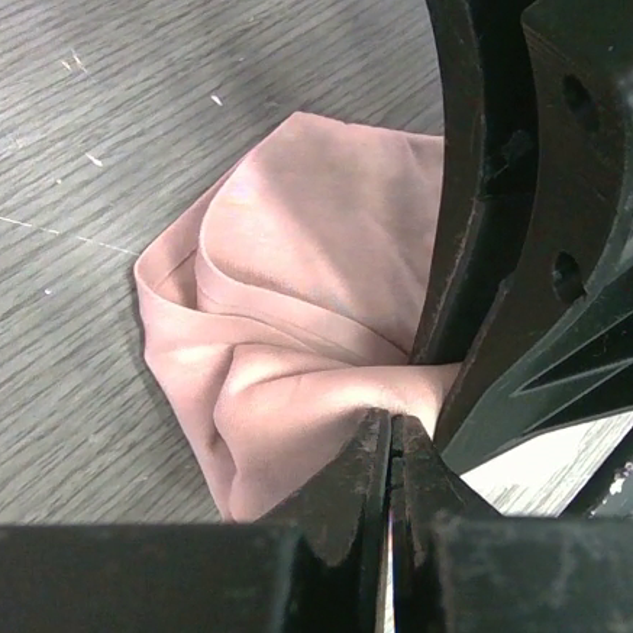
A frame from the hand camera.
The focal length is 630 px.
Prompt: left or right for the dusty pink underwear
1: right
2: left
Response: 2

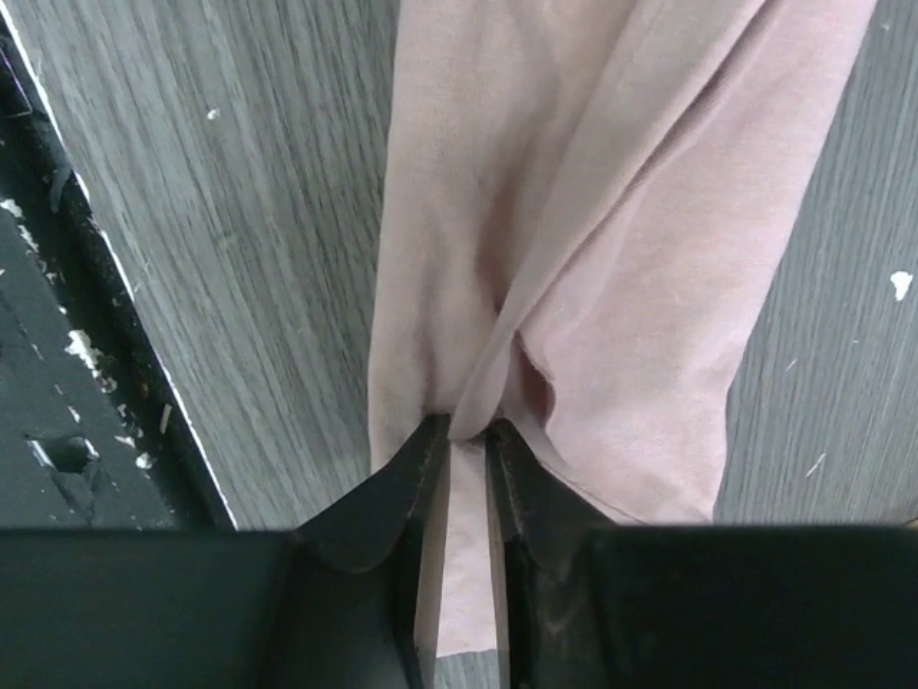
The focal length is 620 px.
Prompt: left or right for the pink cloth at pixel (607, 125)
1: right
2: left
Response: 1

